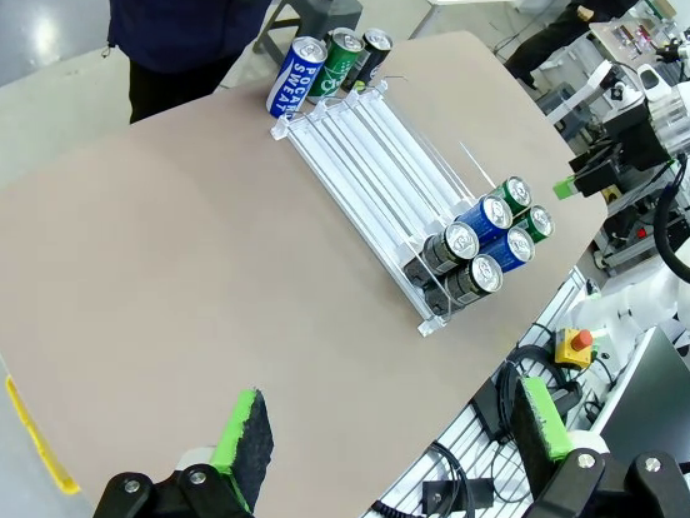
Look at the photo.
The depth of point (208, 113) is 62.7 cm.
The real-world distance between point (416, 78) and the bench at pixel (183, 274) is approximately 61.1 cm.
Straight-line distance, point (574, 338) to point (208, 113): 82.8 cm.
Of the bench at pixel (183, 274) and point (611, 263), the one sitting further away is point (611, 263).
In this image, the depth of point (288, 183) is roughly 63.8 cm.
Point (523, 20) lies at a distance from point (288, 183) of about 368.0 cm.
